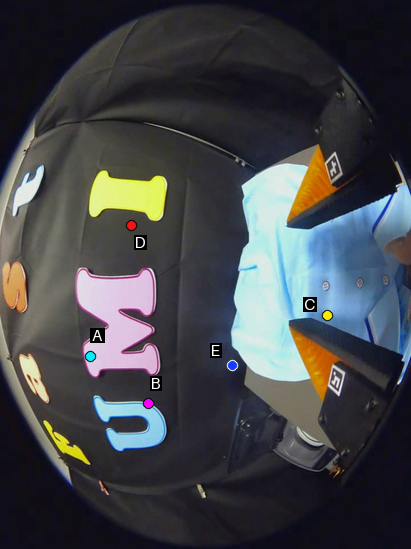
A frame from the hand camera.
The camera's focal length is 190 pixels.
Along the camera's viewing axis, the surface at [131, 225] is 50.3 cm out.
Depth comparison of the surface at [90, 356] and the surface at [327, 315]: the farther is the surface at [90, 356].
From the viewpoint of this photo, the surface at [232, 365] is 65.4 cm away.
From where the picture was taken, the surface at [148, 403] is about 51.7 cm away.
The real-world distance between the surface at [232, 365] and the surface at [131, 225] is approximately 63.7 cm.
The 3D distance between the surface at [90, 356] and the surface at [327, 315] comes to 66.8 cm.
